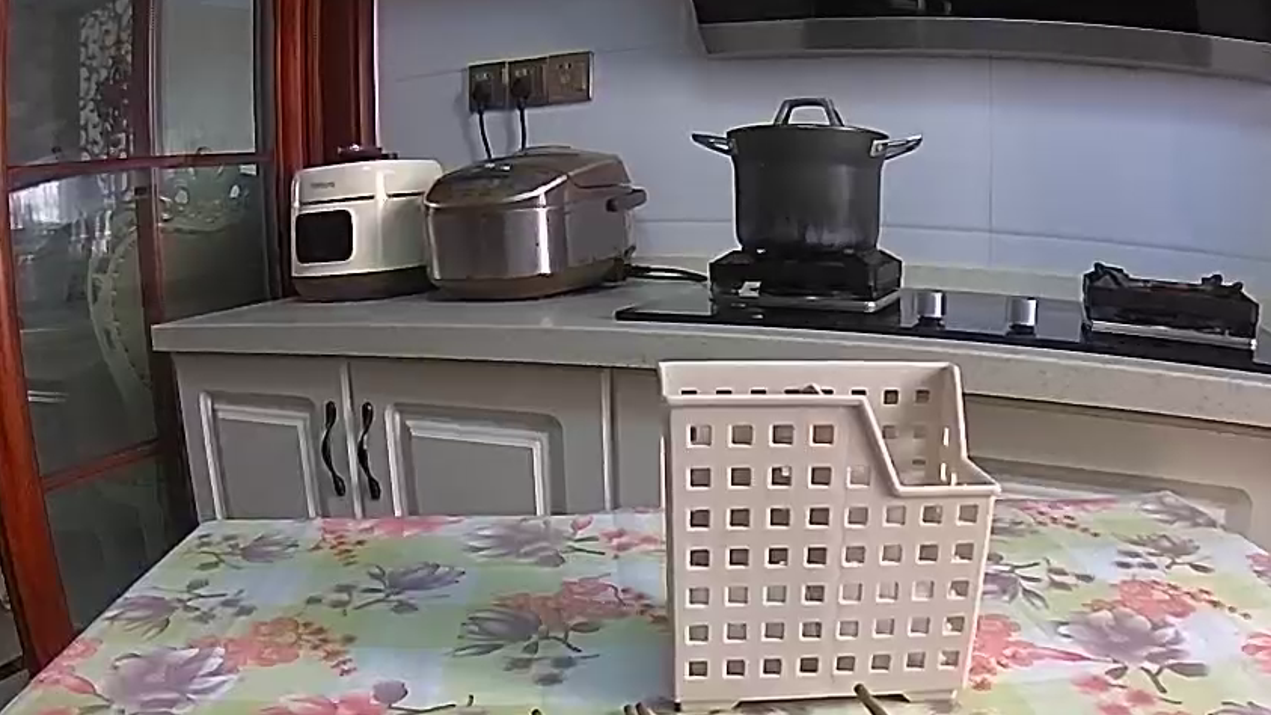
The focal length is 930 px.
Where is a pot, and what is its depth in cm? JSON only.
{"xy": [805, 183], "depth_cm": 106.8}
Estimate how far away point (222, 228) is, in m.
1.61
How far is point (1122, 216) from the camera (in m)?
1.22
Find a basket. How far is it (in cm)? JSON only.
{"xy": [831, 510], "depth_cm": 38.9}
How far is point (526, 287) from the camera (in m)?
1.28
